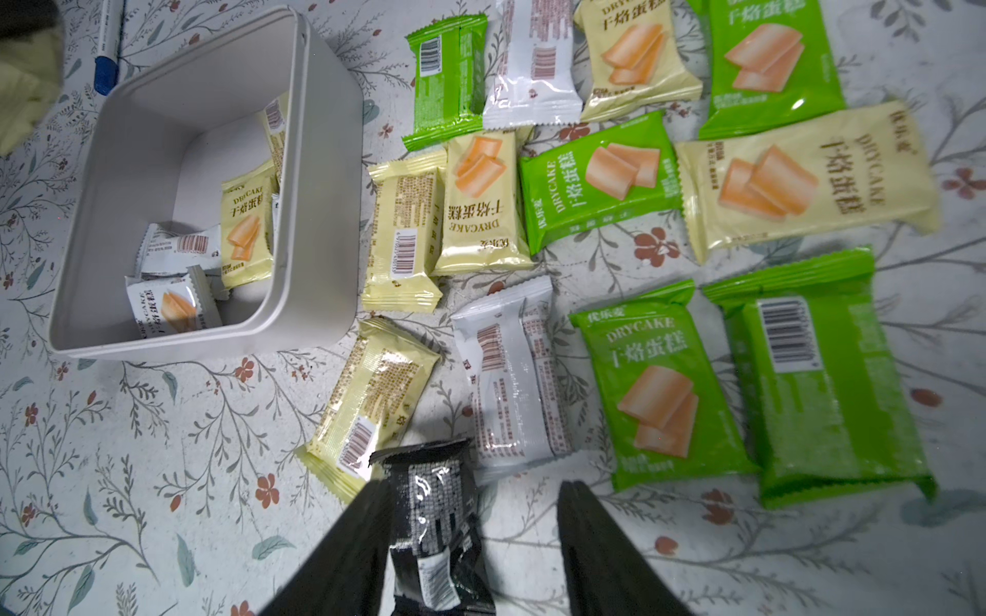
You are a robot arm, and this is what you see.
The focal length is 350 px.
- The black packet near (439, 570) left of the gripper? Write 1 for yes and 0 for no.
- 1
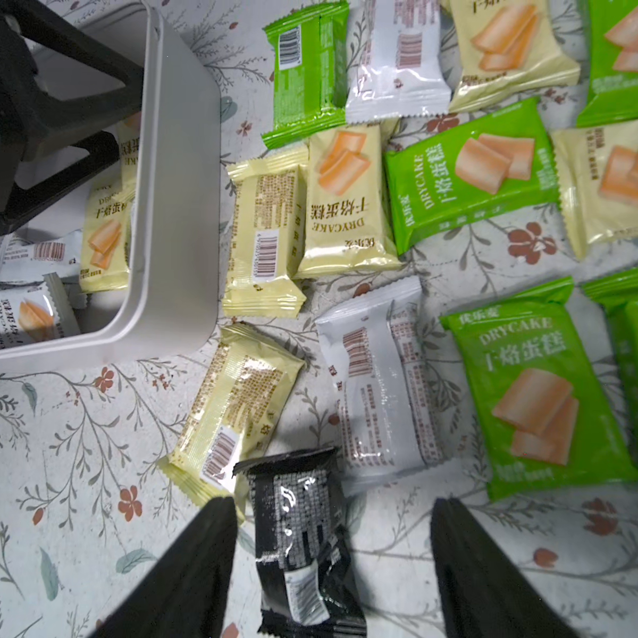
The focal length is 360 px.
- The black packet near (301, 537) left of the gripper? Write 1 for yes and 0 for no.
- 1
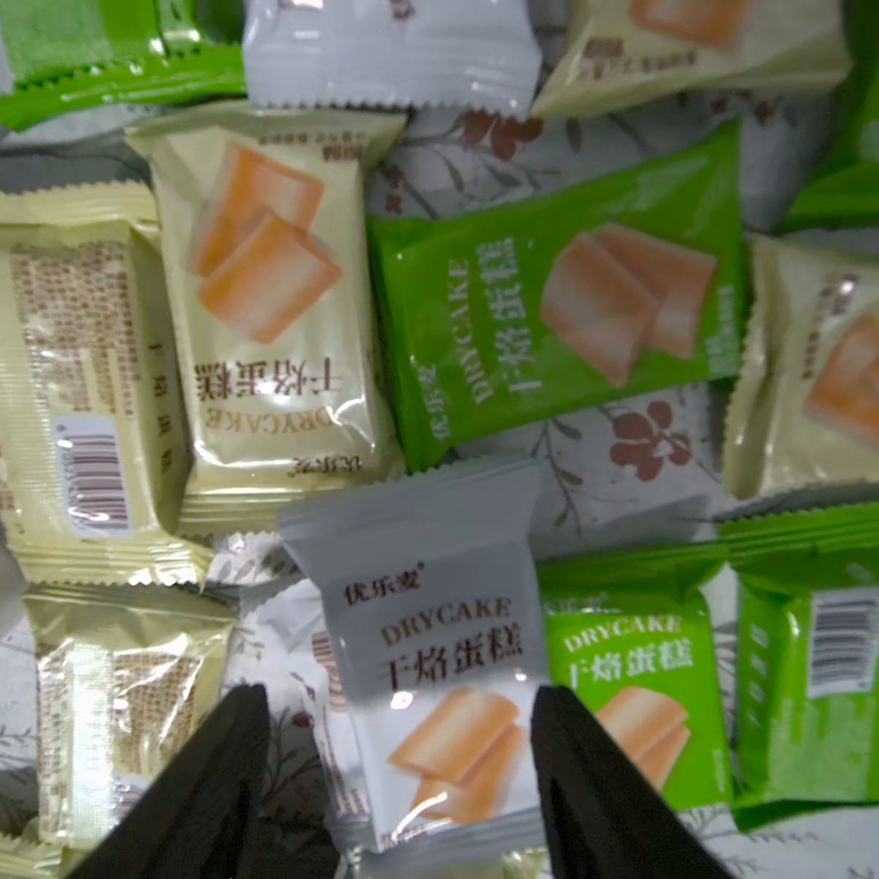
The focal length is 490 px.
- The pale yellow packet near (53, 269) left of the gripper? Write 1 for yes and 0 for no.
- 1
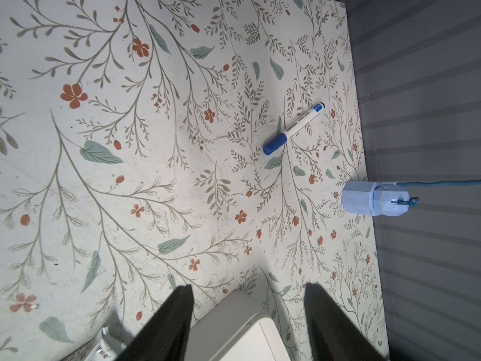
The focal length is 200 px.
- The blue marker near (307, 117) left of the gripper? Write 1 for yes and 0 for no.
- 0
